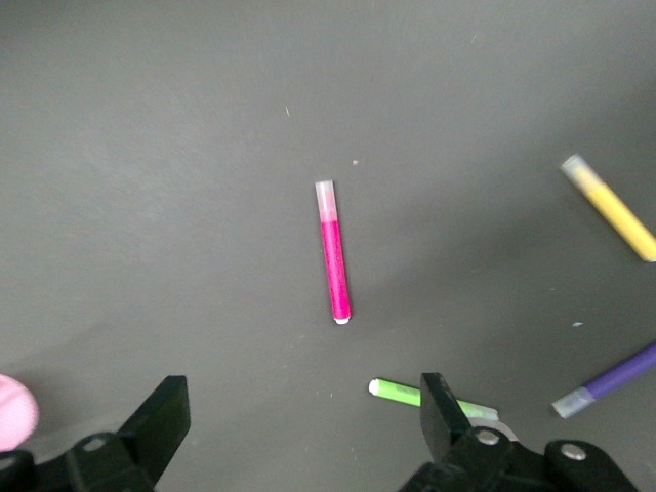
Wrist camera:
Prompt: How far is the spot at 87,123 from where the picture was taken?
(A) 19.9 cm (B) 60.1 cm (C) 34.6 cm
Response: C

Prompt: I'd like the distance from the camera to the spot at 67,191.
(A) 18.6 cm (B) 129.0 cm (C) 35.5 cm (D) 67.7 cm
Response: C

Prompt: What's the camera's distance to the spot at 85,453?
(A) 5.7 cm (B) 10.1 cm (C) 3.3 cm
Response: B

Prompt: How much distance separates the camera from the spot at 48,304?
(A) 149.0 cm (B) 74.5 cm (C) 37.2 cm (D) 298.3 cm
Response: C

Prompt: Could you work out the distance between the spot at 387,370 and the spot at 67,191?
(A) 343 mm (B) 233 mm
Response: A

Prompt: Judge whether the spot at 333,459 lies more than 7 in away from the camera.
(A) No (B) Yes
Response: B

